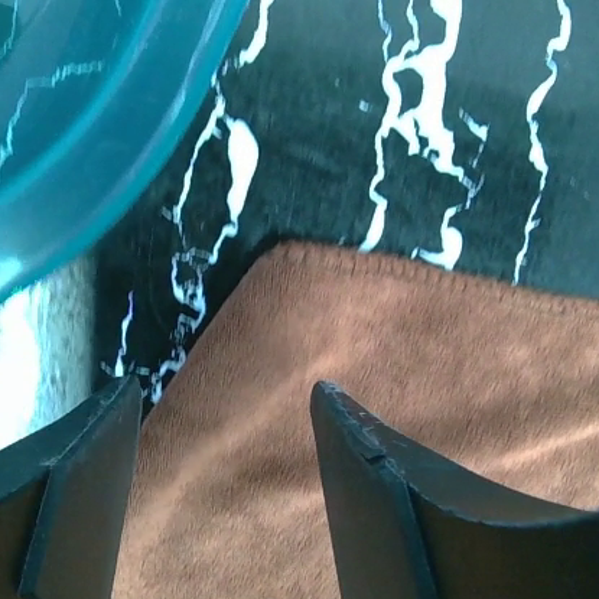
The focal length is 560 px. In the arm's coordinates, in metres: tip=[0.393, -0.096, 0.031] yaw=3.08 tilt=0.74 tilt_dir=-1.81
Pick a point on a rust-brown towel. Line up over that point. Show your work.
Rust-brown towel: at (556, 396)
Spot straight below the gripper: (216, 381)
Gap right in the picture: about 0.114 m
Gap up in the picture: about -0.008 m
Picture right, in the arm's axes = (cos(yaw), sin(yaw)) = (cos(3.08), sin(3.08)) = (-0.998, 0.062)
Picture up, in the arm's axes = (-sin(yaw), cos(yaw)) = (-0.062, -0.998)
Move = gap right * picture right + gap up * picture up = 0.114 * (-0.998, 0.062) + (-0.008) * (-0.062, -0.998) = (-0.113, 0.015) m
Target = tip + move = (0.393, -0.096) + (-0.113, 0.015) = (0.280, -0.081) m
Length of the move = sqrt((-0.113)^2 + 0.015^2) = 0.114 m
Already lined up (within 0.02 m)? 0.114 >= 0.02, so no
